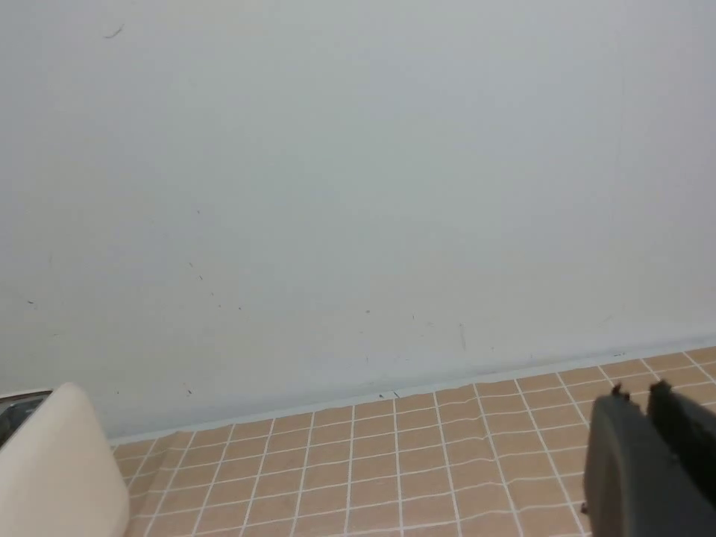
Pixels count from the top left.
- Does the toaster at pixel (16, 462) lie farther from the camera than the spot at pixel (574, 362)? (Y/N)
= N
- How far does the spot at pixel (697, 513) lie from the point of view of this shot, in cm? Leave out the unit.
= 8
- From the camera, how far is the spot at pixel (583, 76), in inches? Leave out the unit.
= 27
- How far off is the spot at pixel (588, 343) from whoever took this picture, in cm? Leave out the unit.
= 80
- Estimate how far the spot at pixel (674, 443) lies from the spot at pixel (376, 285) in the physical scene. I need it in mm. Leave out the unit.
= 686
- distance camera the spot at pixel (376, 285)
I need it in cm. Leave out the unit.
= 78
